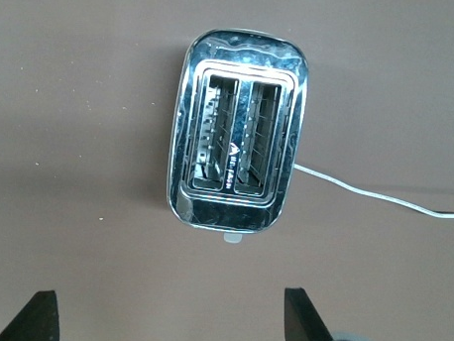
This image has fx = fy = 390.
<question>What's the real length of the toaster, longest dimension?</question>
<answer>~24.6 cm.</answer>
<question>Is the toaster's width bigger than 30 cm? True or false?</question>
<answer>False.</answer>
